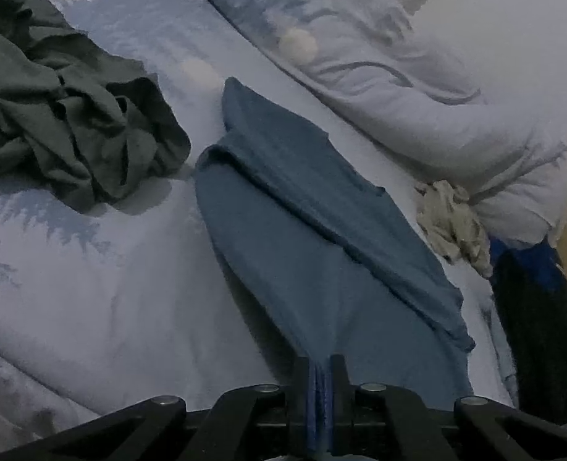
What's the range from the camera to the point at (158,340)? 30.2 cm
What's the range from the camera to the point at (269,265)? 43.1 cm
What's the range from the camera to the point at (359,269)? 55.1 cm
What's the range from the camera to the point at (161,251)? 35.4 cm
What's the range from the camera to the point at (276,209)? 50.2 cm
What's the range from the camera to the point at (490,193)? 118.4 cm
